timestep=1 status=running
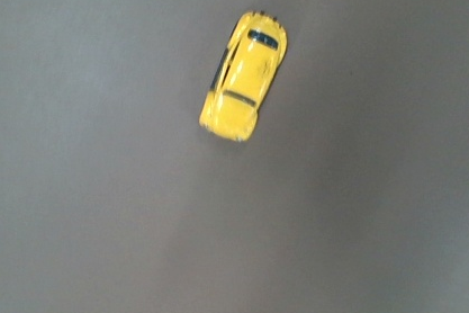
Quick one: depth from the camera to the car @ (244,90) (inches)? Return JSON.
{"value_in": 13.8}
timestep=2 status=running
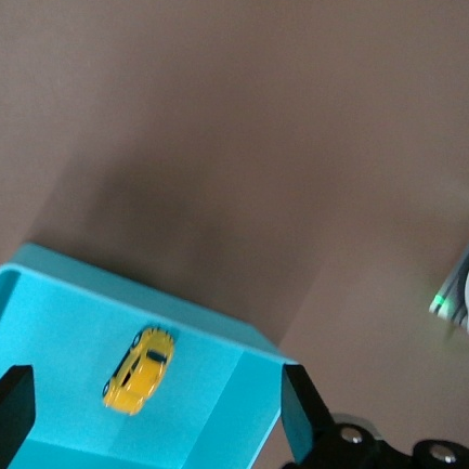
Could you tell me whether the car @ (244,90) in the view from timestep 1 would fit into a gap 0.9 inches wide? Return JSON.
{"value": false}
